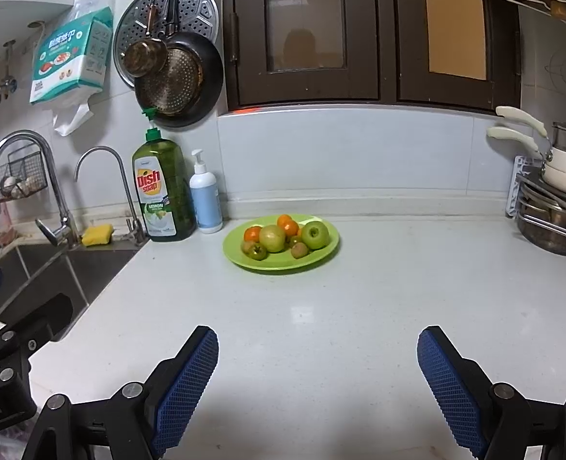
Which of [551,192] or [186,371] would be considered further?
[551,192]

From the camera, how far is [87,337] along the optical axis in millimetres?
377

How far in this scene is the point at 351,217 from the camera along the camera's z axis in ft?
2.213

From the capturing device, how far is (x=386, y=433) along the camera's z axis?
0.734 ft

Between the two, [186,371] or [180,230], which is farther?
[180,230]

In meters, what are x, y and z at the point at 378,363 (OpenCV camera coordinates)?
(0.108, 0.153, 0.306)

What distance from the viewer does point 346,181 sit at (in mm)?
668

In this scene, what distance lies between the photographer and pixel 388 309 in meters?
0.387

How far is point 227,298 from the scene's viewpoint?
448mm

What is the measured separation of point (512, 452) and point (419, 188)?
68.0 cm

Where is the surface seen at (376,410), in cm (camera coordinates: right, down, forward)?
(9.0, 18.2, 25.1)

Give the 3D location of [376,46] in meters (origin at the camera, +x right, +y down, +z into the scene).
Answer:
(0.203, -0.431, 0.577)

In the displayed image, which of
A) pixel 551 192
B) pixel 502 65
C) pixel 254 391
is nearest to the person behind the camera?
pixel 254 391

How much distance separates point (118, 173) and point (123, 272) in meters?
0.328

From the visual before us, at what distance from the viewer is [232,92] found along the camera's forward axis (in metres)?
0.671

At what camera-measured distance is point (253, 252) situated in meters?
0.524

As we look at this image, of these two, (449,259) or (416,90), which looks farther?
(416,90)

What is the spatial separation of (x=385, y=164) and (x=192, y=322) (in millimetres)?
513

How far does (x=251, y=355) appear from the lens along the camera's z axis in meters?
0.340

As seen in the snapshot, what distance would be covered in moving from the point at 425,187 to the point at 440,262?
0.239 metres

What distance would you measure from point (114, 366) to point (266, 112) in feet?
1.837

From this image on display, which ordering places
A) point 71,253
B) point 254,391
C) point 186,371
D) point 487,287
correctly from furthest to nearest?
point 71,253 > point 487,287 > point 254,391 > point 186,371

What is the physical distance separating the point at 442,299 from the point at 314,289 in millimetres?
197
